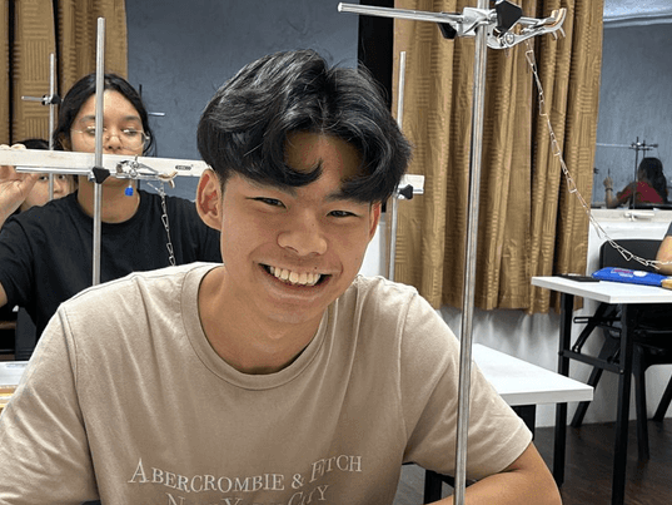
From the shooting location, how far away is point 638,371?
4043 mm

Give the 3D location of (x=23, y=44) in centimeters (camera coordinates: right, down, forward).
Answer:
(-115, -76, 370)

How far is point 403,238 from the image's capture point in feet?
14.5

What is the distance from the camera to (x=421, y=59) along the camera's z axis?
4.38m

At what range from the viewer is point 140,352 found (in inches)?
46.7

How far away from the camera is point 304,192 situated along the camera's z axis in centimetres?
107

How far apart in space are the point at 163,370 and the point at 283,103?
1.17 feet

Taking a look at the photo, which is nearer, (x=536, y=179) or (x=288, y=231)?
(x=288, y=231)

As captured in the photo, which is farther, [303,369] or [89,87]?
[89,87]

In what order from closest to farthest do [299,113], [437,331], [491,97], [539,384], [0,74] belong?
[299,113] < [437,331] < [539,384] < [0,74] < [491,97]

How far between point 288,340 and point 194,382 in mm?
123

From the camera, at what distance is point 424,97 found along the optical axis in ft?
14.4

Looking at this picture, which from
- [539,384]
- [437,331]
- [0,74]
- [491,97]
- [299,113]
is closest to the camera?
[299,113]

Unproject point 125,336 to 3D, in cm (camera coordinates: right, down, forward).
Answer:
(-25, 10, 119)

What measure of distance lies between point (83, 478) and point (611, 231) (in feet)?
13.5

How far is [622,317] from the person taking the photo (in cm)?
365

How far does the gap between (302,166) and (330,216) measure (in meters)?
0.07

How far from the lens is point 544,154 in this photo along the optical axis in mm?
4616

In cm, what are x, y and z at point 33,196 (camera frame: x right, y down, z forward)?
(-98, -18, 326)

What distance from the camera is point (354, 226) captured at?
1110 mm

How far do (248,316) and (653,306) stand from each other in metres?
3.06

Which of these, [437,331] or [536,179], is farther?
[536,179]

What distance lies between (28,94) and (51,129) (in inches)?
23.0
